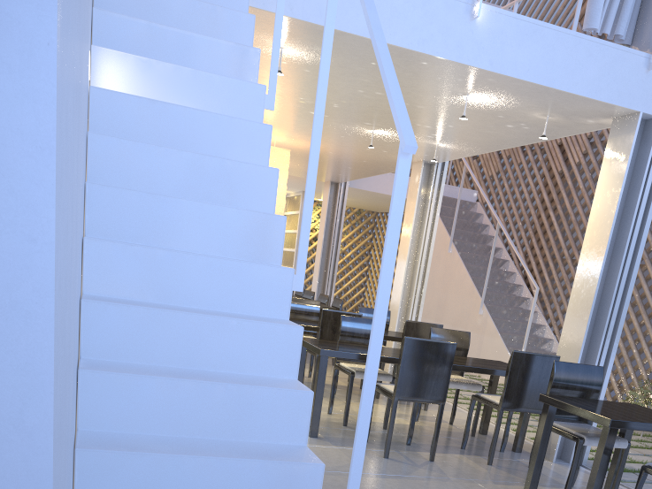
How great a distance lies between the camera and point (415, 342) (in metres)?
2.45

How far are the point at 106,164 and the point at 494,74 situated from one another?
1.50 meters

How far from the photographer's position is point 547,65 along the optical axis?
105 inches

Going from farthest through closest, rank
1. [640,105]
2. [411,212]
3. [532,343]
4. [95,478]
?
[532,343] > [411,212] > [640,105] > [95,478]

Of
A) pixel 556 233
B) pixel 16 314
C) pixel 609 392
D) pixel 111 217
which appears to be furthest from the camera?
pixel 556 233

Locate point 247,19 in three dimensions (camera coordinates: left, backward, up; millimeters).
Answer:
(185, -2073, 493)

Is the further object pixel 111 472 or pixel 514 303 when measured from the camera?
pixel 514 303

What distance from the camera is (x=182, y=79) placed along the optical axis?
71.2 inches

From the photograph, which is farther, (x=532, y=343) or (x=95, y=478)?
(x=532, y=343)

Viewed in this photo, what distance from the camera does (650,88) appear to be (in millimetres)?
2788

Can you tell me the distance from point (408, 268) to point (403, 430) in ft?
5.77

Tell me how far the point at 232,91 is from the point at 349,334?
1468 mm

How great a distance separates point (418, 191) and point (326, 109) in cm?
111

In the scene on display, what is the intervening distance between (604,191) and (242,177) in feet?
5.60

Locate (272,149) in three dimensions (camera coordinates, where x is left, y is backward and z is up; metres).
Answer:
(0.29, -4.51, 0.47)

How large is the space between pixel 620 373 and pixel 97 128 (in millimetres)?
4149

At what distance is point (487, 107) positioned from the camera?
309cm

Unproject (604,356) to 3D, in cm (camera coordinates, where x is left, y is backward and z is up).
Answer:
(-105, -279, -40)

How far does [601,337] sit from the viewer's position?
9.15ft

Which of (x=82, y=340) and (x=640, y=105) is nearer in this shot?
(x=82, y=340)

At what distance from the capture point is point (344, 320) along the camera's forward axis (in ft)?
10.2

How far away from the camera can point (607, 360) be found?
2.81 m

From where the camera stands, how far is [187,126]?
1700 millimetres
